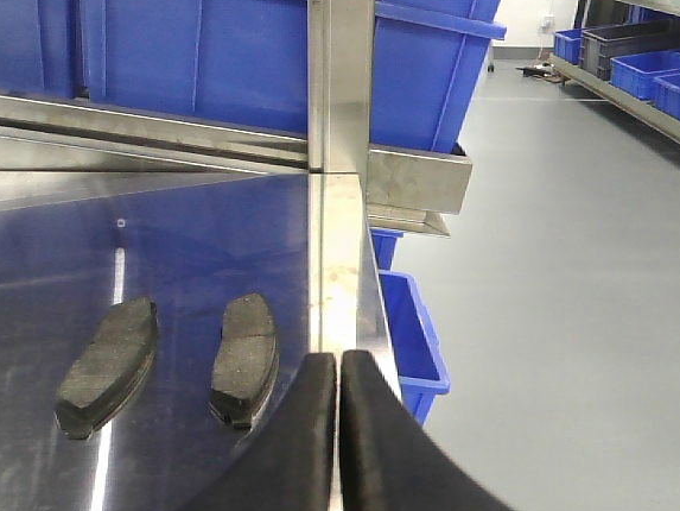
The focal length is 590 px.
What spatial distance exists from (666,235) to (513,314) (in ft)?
3.053

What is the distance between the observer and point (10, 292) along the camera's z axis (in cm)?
41.1

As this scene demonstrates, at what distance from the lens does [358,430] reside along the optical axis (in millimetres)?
91

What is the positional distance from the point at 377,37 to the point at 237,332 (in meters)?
0.441

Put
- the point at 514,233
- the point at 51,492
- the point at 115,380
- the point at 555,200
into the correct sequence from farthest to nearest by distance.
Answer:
the point at 555,200, the point at 514,233, the point at 115,380, the point at 51,492

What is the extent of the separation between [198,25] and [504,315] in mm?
1470

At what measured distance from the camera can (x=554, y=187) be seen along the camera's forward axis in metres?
2.809

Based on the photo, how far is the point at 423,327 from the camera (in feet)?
3.730

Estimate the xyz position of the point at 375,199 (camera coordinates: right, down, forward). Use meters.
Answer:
(0.045, -0.070, 0.733)

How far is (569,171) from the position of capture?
297.9 centimetres

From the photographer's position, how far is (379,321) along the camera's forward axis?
15.65 inches

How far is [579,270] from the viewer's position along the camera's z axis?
2129mm

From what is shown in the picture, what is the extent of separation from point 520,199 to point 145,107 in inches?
88.51

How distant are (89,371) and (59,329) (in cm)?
6.6

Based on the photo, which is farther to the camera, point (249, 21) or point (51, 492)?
point (249, 21)

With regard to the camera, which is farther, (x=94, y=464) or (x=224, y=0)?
(x=224, y=0)

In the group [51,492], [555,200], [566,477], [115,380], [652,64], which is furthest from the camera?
[652,64]

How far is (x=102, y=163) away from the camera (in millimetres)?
642

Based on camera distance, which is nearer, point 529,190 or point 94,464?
point 94,464

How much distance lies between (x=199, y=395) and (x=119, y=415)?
42 mm

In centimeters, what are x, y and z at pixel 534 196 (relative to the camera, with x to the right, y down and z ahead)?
(89.5, -27.0, 270.9)

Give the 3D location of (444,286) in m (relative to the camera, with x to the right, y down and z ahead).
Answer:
(0.361, 0.109, 2.024)

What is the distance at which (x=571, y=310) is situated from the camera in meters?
1.903
